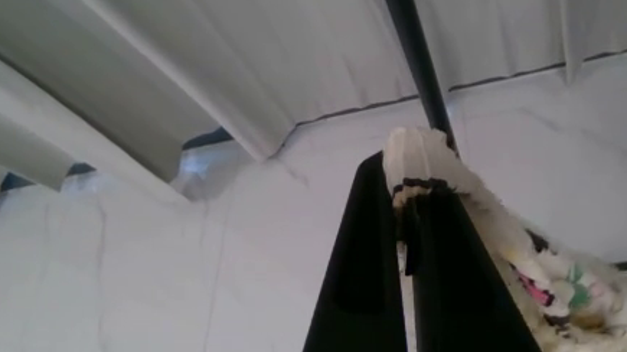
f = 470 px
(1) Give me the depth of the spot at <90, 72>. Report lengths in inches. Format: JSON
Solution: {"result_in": 49.4}
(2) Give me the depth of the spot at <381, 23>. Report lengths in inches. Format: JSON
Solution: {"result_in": 46.2}
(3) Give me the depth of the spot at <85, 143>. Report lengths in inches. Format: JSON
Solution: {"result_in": 51.8}
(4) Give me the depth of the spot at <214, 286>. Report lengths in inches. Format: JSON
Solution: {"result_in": 55.9}
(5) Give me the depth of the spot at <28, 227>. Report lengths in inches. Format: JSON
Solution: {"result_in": 75.1}
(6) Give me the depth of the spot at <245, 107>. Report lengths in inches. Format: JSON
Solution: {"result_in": 55.6}
